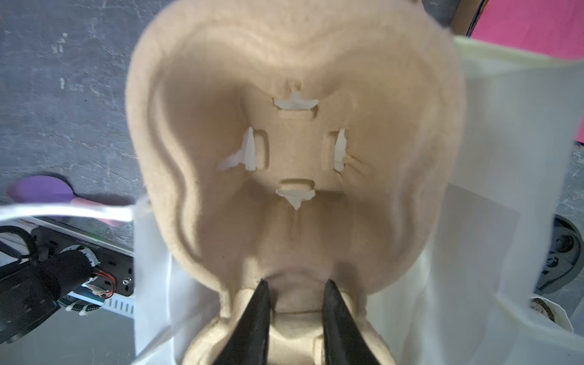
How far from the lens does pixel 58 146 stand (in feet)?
1.15

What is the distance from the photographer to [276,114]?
0.335ft

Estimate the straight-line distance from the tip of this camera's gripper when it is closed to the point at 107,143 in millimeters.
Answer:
418

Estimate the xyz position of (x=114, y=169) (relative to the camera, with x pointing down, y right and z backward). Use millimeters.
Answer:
(-10, -312, -353)

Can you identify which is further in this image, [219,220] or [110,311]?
[110,311]

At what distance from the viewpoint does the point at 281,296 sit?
87mm

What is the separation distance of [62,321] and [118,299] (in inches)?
5.17

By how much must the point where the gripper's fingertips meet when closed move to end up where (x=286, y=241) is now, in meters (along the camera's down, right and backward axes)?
(-0.021, -0.003, -0.003)

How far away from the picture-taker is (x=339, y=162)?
4.32 inches

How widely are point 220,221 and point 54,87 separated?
1.513ft

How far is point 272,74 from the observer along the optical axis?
70 mm

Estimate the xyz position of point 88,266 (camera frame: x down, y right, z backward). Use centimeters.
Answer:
(15.0, -36.4, -36.0)

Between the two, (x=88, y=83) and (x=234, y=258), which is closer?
(x=234, y=258)

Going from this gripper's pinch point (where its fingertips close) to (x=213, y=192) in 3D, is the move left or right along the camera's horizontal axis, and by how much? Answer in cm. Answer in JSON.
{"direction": "left", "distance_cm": 3.4}

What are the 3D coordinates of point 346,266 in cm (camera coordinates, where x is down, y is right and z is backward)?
(3.8, 2.3, -9.1)

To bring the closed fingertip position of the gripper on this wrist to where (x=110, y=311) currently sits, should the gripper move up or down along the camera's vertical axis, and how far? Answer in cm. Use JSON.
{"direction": "down", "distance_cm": 19.8}

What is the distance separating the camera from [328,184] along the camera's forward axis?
4.46 inches

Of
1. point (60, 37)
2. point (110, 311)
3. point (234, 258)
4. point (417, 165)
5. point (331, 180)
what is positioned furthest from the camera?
point (110, 311)

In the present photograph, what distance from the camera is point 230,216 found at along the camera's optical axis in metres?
0.10

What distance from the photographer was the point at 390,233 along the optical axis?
0.08 m

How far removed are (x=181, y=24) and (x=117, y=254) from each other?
46.5cm

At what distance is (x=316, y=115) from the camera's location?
0.10m

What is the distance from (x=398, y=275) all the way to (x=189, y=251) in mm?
84

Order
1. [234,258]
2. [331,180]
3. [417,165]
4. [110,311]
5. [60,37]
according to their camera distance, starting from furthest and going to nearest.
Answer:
[110,311] > [60,37] > [331,180] > [234,258] > [417,165]

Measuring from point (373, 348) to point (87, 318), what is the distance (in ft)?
1.91

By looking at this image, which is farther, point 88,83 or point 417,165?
point 88,83

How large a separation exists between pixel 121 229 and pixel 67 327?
242 mm
